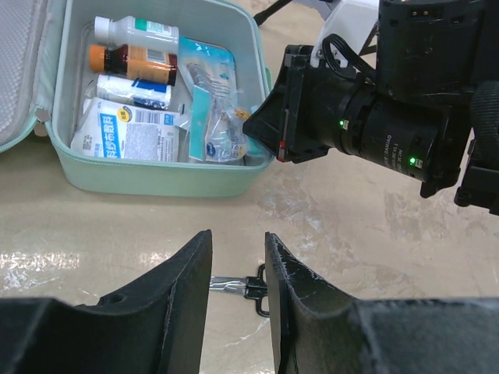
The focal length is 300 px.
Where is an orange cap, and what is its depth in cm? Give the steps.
Pixel: (97, 51)
Edges: (97, 45), (97, 71)
Size in pixels = 71 - 45 = 26 px
Actual size ≈ 2.9 cm
Depth = focal length * actual size / size in pixels = 300 * 2.9 / 26 = 33.5 cm
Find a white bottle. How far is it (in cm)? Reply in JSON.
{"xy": [130, 30], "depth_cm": 36.8}
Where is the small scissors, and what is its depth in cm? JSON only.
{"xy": [252, 287], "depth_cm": 35.8}
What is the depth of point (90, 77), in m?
0.35
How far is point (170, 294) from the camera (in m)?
0.08
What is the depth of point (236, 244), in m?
0.37
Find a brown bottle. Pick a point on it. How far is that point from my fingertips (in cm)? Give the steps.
Where the fingertips would meet: pixel (237, 239), depth ≈ 14.8 cm
Brown bottle: pixel (137, 62), depth ≈ 35.5 cm
Forward = object depth - fingertip depth = 35.5 - 14.8 = 20.7 cm
Right of the fingertips ≈ -13.0 cm
Down from the fingertips ≈ -17.4 cm
Total distance = sqrt(forward^2 + right^2 + down^2) = sqrt(20.7^2 + (-13.0)^2 + (-17.4)^2) = 30.0 cm
